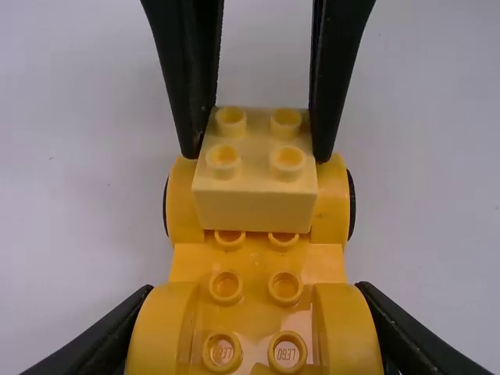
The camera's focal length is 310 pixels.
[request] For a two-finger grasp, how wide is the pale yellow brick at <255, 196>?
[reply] 3.2 centimeters.
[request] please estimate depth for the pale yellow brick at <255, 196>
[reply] 7.8 centimeters.
